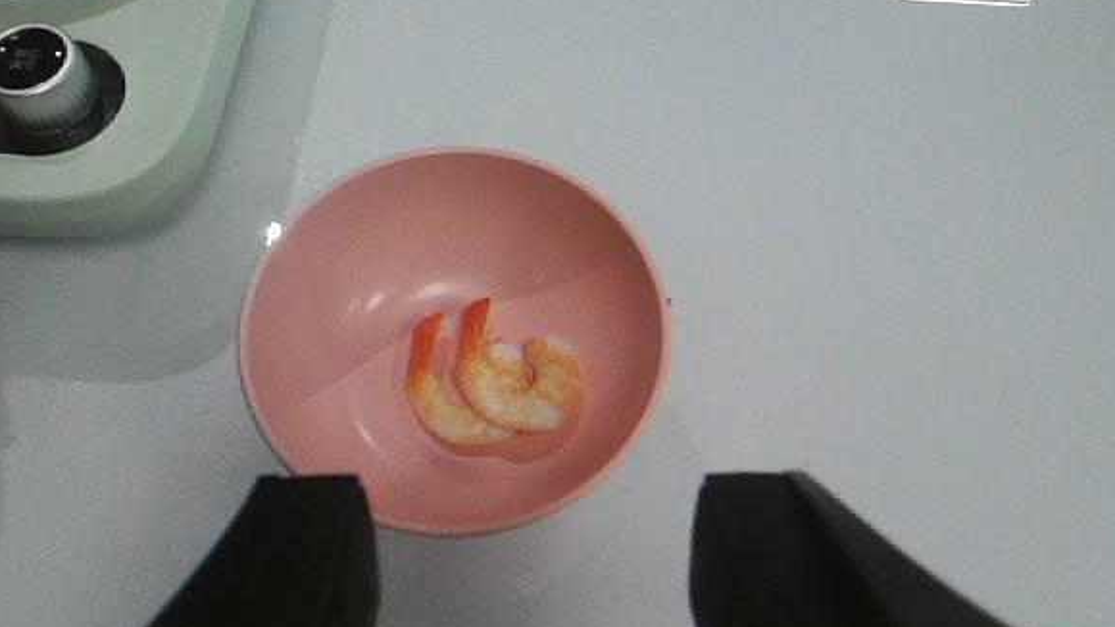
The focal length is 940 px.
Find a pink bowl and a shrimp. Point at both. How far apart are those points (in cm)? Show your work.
Pink bowl: pixel (429, 231), depth ≈ 34.9 cm
Shrimp: pixel (541, 401), depth ≈ 33.0 cm
Offset in the image plane ≈ 7.3 cm
Depth offset = 34.9 - 33.0 = 1.9 cm
Distance = √(offset in the image plane² + depth offset²) = √(7.3² + 1.9²) = 7.5 cm
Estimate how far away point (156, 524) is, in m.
0.328
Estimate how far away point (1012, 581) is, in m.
0.324
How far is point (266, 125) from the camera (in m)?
0.406
